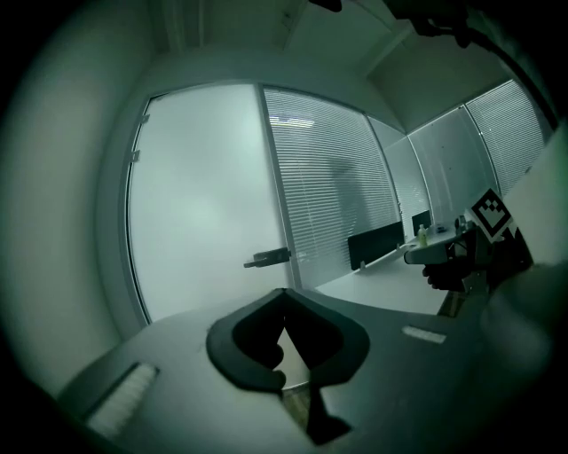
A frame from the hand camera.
Compare the depth of point (x=201, y=333) and point (x=345, y=182). Which is farther? That's point (x=345, y=182).
Compare the depth of the handle at pixel (x=267, y=259) and point (x=343, y=229). Which is farther? That's point (x=343, y=229).
Compare the depth of point (x=162, y=176) and point (x=402, y=226). Which is farther? That's point (x=402, y=226).
Tell me how far into the scene point (x=296, y=159) sits, measured from the camera. Give it in inches. Approximately 32.6 inches.
Tell me how far into the scene point (x=270, y=227) sits, measured from the camera. Give it in inches. About 28.8 inches.
